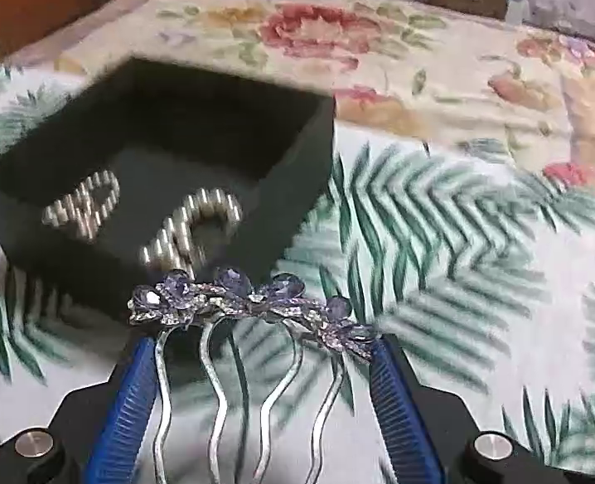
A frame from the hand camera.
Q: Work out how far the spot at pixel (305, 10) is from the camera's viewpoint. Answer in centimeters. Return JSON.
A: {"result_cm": 116.8}
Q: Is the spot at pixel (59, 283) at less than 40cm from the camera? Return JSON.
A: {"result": true}
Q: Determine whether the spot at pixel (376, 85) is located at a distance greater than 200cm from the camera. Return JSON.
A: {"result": false}
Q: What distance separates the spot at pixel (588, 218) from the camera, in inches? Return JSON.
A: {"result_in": 10.2}
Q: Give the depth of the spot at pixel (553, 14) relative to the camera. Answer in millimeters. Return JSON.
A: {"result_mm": 1674}
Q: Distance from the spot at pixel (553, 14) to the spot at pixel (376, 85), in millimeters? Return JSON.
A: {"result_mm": 1280}
